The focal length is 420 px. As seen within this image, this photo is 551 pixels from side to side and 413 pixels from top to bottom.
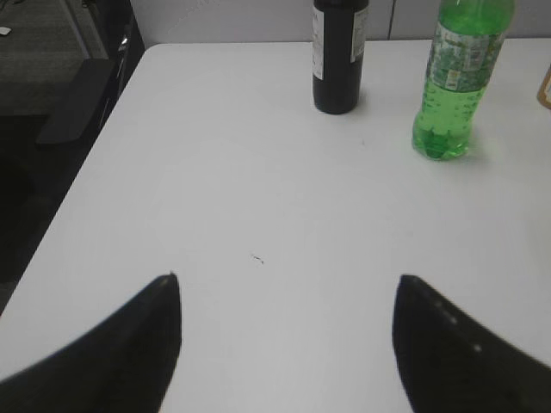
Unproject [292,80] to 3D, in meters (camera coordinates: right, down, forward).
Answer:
(0.019, -0.156, 0.576)

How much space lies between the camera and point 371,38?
64.4cm

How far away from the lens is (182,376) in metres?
0.32

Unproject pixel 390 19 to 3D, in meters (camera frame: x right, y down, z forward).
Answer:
(0.164, -0.257, 0.623)

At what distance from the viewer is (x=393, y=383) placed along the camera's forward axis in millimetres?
311

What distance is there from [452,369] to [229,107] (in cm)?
48.4

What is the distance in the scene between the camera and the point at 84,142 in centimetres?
55.0

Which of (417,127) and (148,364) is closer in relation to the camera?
(148,364)

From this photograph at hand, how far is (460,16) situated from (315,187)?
0.654 feet

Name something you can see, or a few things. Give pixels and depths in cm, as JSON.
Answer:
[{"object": "wine bottle", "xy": [337, 52], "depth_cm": 46.4}]

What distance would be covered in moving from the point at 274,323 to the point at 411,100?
0.35m

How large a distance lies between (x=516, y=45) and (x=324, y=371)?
0.57 metres

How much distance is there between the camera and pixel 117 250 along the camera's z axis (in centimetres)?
39.0

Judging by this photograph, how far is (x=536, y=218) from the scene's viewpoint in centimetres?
41.1

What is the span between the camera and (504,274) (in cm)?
37.0

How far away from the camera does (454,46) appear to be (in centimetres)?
36.1

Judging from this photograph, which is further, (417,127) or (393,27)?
(393,27)

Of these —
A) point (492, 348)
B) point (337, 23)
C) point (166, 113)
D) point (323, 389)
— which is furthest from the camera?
point (166, 113)
